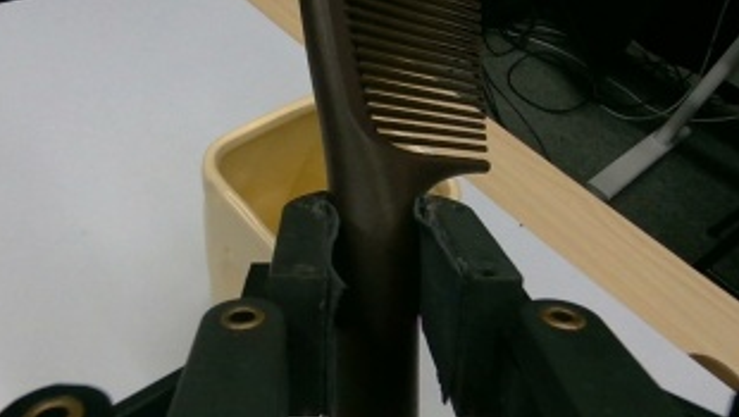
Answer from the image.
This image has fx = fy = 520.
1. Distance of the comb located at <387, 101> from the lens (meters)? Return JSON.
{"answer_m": 0.113}
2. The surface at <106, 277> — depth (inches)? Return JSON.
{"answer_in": 10.6}
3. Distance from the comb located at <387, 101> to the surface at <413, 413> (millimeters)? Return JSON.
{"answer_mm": 64}
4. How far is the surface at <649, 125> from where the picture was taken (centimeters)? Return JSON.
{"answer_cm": 168.2}
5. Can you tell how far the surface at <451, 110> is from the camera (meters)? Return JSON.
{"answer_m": 0.128}
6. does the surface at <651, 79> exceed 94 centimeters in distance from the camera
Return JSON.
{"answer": true}
